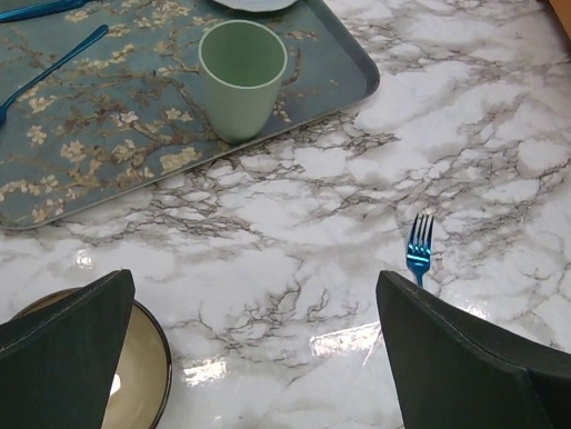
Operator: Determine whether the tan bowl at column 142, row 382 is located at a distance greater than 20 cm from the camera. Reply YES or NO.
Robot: YES
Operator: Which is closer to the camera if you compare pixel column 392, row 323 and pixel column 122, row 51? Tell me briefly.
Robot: Pixel column 392, row 323, it seems.
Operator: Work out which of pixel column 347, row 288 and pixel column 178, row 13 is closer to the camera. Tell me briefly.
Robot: Pixel column 347, row 288 is nearer the lens.
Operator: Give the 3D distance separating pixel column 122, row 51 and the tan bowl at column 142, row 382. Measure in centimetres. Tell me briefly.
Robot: It comes to 37.1 cm.
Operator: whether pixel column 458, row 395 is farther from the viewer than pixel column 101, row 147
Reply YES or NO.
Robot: NO
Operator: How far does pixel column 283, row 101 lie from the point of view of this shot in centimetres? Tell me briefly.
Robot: It's about 50.1 cm away.
